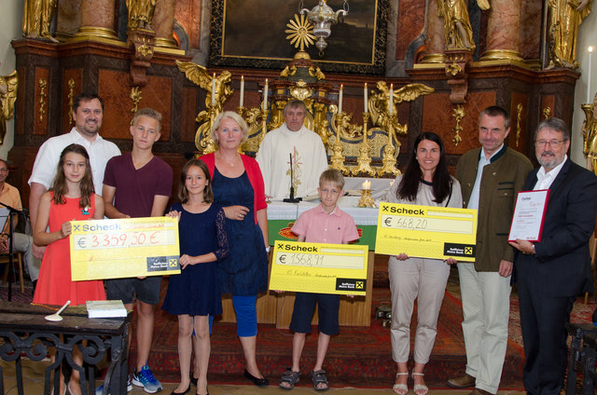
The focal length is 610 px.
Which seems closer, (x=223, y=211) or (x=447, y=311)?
(x=223, y=211)

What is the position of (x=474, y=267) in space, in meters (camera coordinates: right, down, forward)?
(1.20, 0.48, 4.15)

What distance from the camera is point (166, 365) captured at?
15.0 feet

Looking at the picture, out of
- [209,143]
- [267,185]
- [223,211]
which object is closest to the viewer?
[223,211]

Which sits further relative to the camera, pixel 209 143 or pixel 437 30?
pixel 437 30

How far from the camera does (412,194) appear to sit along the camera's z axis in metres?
4.13

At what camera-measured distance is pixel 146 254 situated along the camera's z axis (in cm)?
363

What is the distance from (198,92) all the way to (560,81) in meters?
5.52

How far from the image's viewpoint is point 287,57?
10305 mm

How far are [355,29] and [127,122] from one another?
4296mm

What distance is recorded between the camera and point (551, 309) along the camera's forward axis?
3.70 metres

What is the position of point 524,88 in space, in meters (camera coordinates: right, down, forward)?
(3.29, -1.58, 8.88)

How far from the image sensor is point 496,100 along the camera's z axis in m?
8.64

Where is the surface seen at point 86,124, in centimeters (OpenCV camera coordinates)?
(-138, -48, 397)

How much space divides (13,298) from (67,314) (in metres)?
3.48

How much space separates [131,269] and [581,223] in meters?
2.66

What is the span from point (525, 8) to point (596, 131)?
285 cm

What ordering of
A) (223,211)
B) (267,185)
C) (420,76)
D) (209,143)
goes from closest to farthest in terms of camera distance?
(223,211), (267,185), (209,143), (420,76)

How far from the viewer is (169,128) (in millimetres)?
8766

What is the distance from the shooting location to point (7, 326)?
2.96 meters

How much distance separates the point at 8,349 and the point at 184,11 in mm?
8296

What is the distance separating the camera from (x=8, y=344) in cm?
299

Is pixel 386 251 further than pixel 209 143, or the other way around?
pixel 209 143
